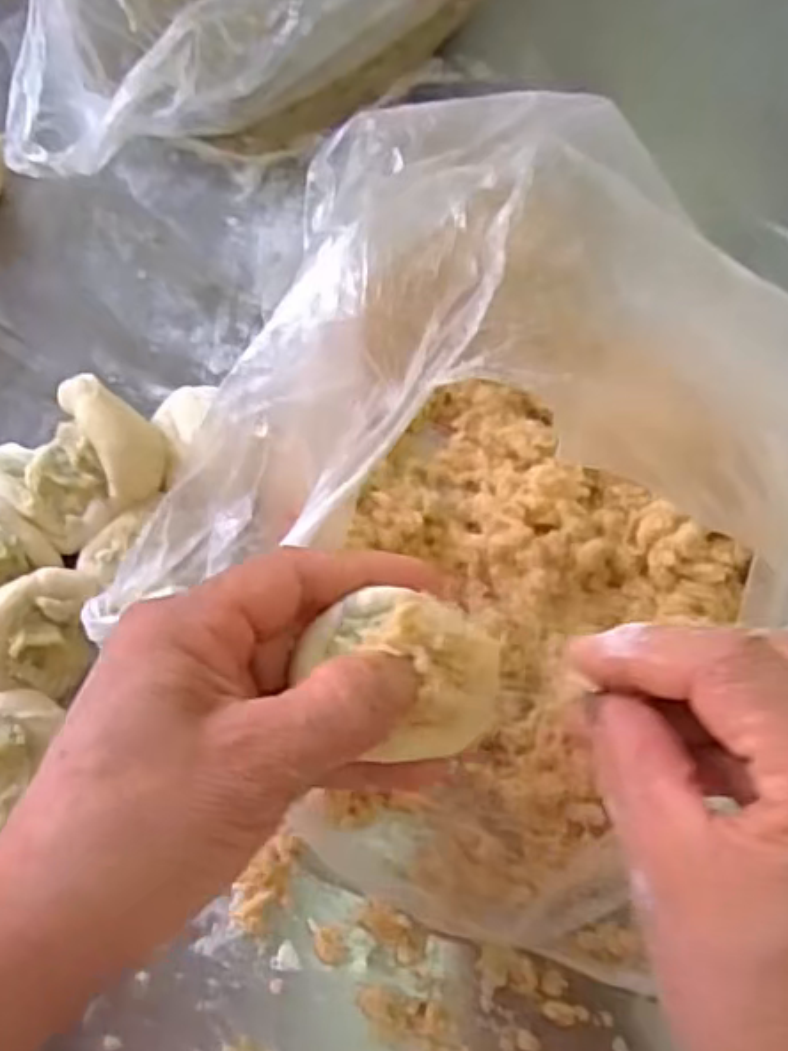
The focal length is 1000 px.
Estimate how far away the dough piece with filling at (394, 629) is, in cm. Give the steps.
Endpoints: (290, 676), (500, 676)
Physical span ≈ 6.1 cm
Span in the image = 500 − 290 = 210 px
Depth = focal length × physical span ÷ span in the image = 1000 × 6.1 ÷ 210 = 29.0 cm
